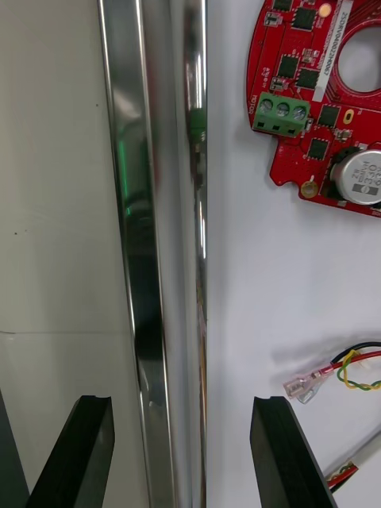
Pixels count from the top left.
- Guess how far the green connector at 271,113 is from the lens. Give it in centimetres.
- Approx. 9.4 cm.
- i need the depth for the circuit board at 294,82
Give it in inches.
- Approx. 4.0 in.
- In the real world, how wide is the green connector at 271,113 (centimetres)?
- Approx. 1.5 cm.
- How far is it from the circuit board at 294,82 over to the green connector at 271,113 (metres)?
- Approx. 0.018 m.
